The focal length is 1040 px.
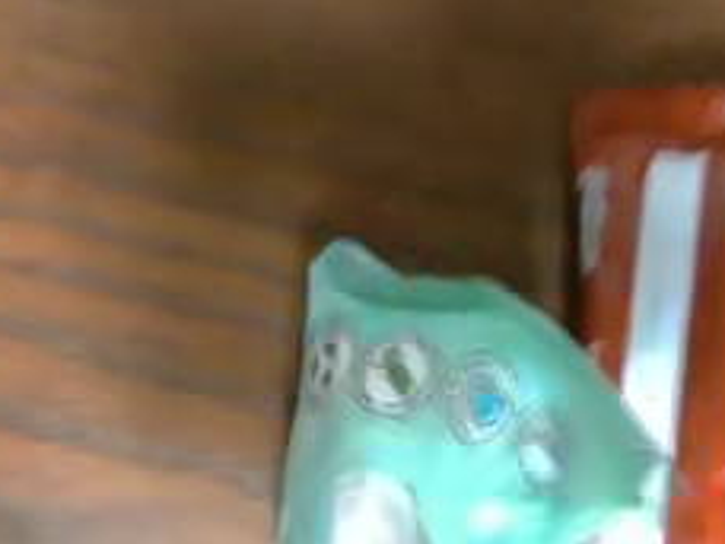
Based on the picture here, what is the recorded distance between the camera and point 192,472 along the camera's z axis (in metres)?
0.188

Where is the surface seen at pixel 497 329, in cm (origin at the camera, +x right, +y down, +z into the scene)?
(1.9, 0.8, 15.1)

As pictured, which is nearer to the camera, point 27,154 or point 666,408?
point 666,408

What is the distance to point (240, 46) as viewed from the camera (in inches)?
7.63

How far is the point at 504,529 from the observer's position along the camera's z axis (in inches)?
6.01

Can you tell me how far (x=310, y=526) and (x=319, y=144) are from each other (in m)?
0.073

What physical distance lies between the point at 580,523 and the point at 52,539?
94mm

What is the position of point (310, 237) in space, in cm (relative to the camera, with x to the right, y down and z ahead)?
(-1.0, -0.7, 19.2)

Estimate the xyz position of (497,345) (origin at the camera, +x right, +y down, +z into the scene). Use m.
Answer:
(0.019, 0.011, 0.151)

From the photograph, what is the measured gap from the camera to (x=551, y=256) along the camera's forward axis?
0.639 feet

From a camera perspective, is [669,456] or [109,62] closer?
[669,456]

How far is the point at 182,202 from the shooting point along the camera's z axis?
0.191m

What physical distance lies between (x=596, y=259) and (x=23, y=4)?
115 mm

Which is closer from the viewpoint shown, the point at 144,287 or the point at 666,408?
the point at 666,408

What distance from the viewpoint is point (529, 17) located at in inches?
7.79

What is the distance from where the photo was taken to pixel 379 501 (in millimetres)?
147

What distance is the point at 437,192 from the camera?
19.4cm

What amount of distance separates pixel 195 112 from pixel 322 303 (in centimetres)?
5.0

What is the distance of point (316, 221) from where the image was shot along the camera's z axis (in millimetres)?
193

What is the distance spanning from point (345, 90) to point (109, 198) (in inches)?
1.91
